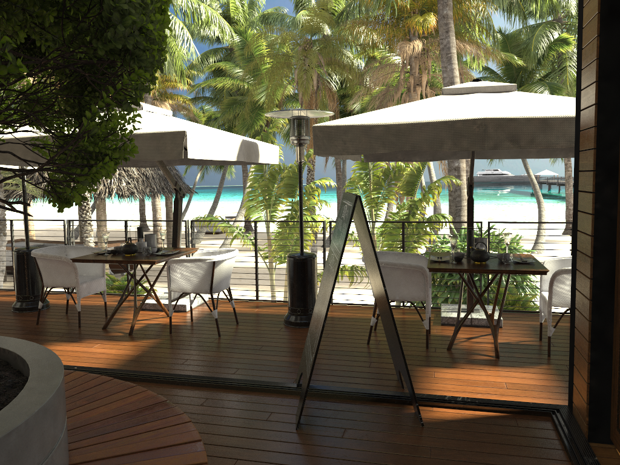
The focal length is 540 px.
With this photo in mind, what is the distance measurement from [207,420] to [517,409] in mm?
1940

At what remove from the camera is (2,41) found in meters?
0.98

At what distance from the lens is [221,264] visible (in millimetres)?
5107

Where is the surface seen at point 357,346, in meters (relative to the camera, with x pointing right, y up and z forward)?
(0.42, -1.10, 4.75)

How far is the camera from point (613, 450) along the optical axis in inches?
114

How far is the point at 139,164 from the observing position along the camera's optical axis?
270 inches

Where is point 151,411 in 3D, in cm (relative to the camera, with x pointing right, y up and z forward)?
(-67, -80, 228)

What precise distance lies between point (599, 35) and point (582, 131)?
0.56 metres

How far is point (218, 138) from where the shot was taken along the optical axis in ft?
15.3

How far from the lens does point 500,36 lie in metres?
31.8

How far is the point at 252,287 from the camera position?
1726 cm

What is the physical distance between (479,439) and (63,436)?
2.26 m

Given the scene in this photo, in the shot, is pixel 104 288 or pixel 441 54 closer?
pixel 104 288

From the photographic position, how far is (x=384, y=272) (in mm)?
4662

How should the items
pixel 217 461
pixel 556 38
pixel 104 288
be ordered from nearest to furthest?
1. pixel 217 461
2. pixel 104 288
3. pixel 556 38

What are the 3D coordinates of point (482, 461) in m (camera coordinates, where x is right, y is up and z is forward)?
(0.91, -1.26, 2.82)

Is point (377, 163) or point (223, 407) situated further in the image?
point (377, 163)

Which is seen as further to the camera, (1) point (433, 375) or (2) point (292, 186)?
(2) point (292, 186)

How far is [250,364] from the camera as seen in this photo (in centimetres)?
436

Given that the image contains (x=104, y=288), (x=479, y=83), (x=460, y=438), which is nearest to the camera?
(x=460, y=438)

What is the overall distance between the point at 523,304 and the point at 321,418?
7.13 meters

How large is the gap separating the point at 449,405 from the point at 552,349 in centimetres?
164

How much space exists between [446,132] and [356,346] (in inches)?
83.2
